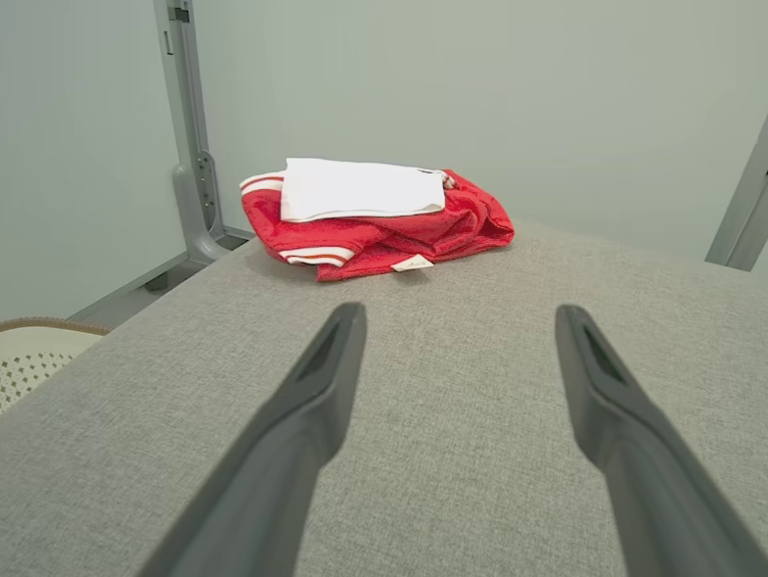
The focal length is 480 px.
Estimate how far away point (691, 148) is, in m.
0.713
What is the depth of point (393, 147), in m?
0.851
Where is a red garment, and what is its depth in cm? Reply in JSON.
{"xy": [351, 246], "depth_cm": 37.0}
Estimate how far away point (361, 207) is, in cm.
38.9
